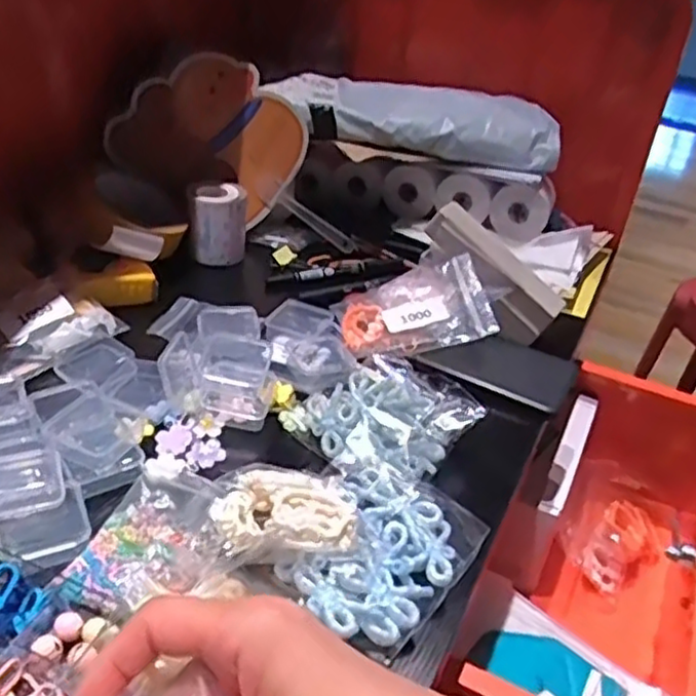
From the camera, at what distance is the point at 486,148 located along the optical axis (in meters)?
0.678

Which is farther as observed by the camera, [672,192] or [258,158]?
[672,192]

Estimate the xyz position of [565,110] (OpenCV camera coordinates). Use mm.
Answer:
(254, -278, 843)

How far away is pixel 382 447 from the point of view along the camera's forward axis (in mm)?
457

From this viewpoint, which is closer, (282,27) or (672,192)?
(282,27)

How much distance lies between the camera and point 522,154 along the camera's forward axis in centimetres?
68.4

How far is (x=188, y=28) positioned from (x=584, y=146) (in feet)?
1.514

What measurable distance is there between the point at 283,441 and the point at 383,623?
15.8 cm

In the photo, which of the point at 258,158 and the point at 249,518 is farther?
the point at 258,158

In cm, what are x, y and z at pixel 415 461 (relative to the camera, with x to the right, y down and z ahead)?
(4.2, 7.1, 45.3)

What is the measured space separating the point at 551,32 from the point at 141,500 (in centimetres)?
66.1

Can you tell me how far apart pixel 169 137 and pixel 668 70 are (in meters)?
0.488

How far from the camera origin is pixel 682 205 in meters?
2.443

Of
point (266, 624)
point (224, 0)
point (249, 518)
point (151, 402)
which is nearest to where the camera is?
point (266, 624)

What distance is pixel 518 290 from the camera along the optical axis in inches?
22.55

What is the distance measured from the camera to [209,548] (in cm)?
37.3

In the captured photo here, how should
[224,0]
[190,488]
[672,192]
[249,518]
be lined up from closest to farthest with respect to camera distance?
1. [249,518]
2. [190,488]
3. [224,0]
4. [672,192]

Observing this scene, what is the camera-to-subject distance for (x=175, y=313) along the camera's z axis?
585 mm

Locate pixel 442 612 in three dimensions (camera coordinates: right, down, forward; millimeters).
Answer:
(51, 142, 386)

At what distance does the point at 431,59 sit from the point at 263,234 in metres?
0.356

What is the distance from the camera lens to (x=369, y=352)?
21.56 inches

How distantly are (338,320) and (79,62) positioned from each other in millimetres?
341

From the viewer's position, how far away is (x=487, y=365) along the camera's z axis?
1.862 feet
